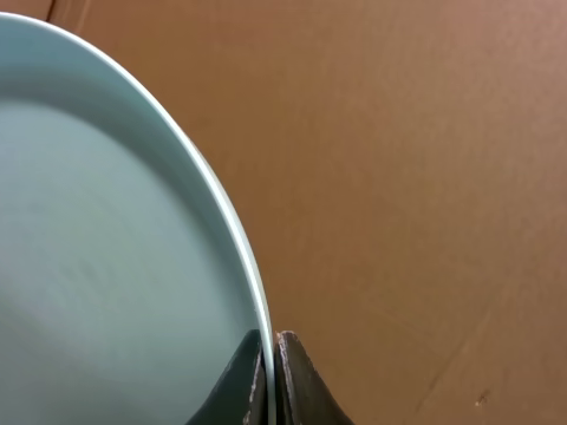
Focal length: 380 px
**Is the spot at pixel 6,200 nearer to the camera than the spot at pixel 315,50, or the other way round?**
the spot at pixel 6,200

**Is the spot at pixel 458,155 nearer to the camera than the spot at pixel 210,300, or the other way round?**
the spot at pixel 210,300

**what depth is the spot at pixel 461,338 at
Give it in centimetres.**
Roughly 39.4 cm from the viewpoint.

**Say the depth of the spot at pixel 464,293. Give it in centimetres.**
Roughly 39.0 cm from the viewpoint.

**What's the range from the camera to the spot at pixel 363,195 (centimetres)?**
About 41.7 cm from the camera.

**How much is the distance from the spot at pixel 464,293 to the spot at pixel 6,200 (centimetres)?**
My estimate is 39.3 cm.

